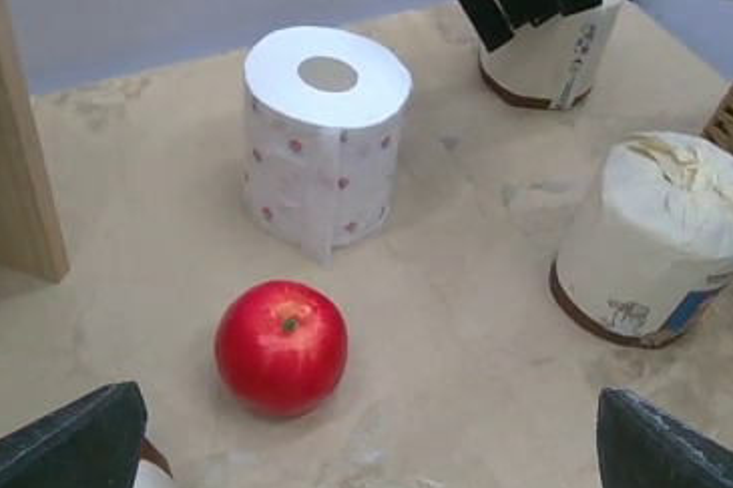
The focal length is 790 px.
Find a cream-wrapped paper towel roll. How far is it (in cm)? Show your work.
Location: (328, 91)
Endpoints: (296, 244), (337, 29)
Apparent span = √((337 - 296)² + (244 - 29)²) = 219 px
Actual span ≈ 15.1 cm
Depth = focal length · actual span / apparent span = 790 · 15.1 / 219 = 54.5 cm
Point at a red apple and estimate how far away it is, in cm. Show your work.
Location: (284, 336)
Endpoints: (281, 282), (281, 416)
Apparent span = 416 - 282 = 134 px
Actual span ≈ 7.6 cm
Depth = focal length · actual span / apparent span = 790 · 7.6 / 134 = 44.8 cm
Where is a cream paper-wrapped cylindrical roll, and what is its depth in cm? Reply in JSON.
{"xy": [547, 69], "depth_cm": 66.7}
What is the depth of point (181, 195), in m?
0.574
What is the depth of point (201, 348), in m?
0.496
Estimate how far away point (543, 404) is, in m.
0.515
